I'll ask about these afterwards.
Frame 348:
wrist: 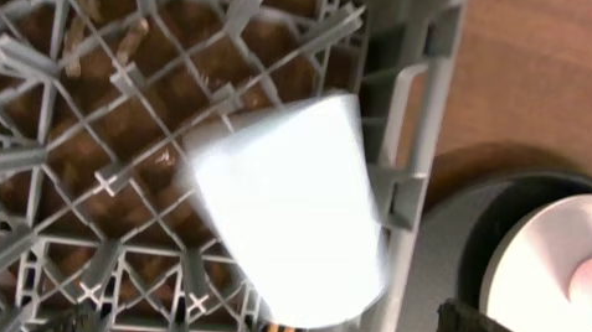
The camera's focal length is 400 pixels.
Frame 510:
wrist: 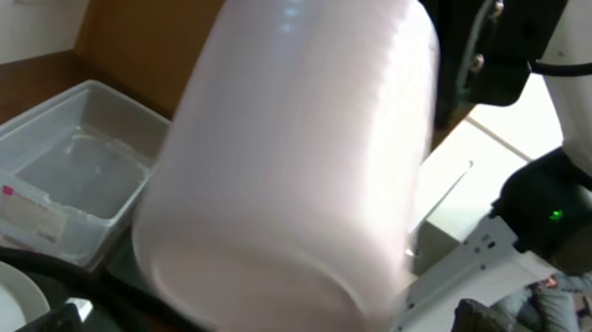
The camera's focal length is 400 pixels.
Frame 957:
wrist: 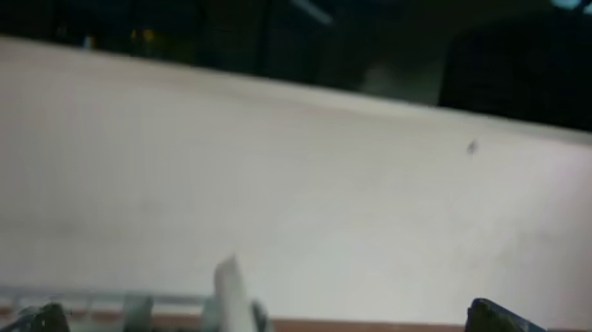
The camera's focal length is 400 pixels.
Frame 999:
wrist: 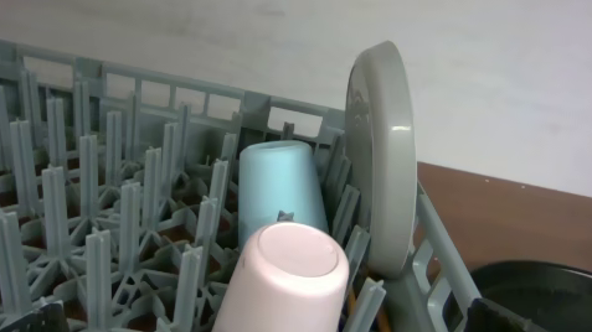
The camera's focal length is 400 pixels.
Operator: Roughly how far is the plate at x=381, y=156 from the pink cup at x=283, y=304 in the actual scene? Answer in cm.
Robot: 11.2 cm.
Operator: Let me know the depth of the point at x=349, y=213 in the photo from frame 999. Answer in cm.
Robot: 33.6 cm.
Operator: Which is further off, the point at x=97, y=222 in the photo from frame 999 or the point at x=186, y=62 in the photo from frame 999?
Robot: The point at x=186, y=62 in the photo from frame 999.
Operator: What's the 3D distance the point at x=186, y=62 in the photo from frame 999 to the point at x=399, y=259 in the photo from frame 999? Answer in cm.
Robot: 44.4 cm.
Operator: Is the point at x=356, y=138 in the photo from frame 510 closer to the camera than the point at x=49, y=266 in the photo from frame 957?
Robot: Yes.
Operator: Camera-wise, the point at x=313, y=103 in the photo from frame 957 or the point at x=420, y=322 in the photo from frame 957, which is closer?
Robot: The point at x=313, y=103 in the photo from frame 957.
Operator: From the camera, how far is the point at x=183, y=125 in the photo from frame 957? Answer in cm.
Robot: 59.2 cm.
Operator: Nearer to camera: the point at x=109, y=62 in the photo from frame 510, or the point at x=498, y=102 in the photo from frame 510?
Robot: The point at x=498, y=102 in the photo from frame 510.
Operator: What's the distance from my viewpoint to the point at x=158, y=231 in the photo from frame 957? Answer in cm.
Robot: 60.8 cm.
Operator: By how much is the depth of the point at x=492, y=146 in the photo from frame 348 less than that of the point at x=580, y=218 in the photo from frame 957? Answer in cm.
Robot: 43.2 cm.
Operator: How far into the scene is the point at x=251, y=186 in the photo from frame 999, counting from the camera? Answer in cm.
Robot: 30.7 cm.
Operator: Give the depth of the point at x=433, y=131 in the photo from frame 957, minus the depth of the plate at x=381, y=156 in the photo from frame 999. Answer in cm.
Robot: 43.4 cm.
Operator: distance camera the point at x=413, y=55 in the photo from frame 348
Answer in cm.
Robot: 24.4 cm.
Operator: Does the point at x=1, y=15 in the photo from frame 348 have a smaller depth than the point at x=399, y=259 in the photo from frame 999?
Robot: Yes.
